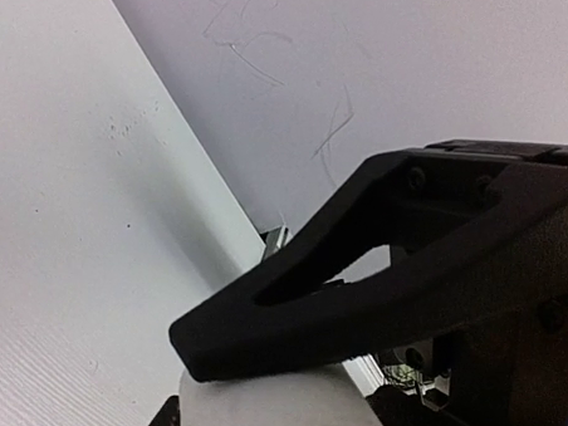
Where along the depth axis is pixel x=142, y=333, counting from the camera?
around 40.3 centimeters
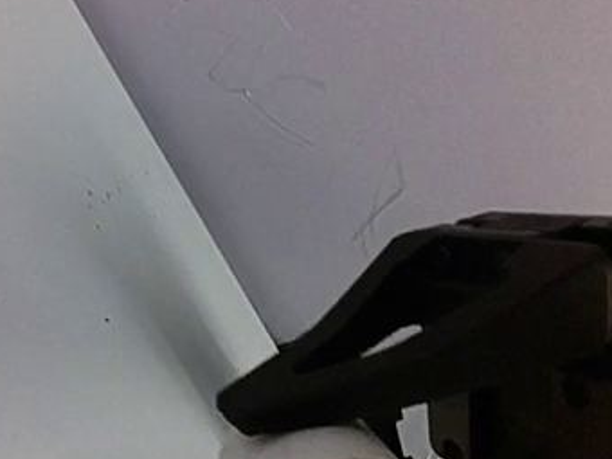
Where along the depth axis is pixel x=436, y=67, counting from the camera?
around 61.9 centimeters
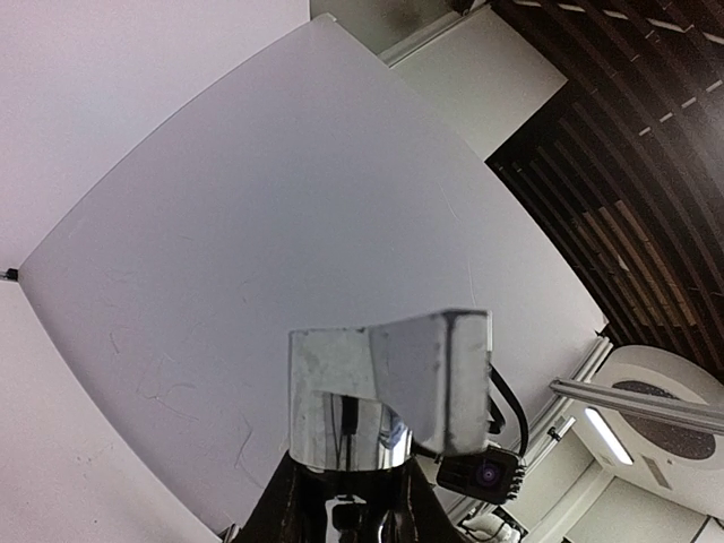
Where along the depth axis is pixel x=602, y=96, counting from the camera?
around 138.1 centimeters
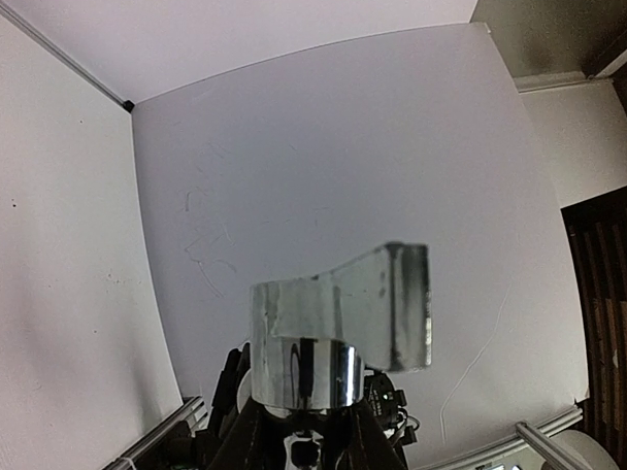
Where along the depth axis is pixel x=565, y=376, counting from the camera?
around 66.1 centimeters
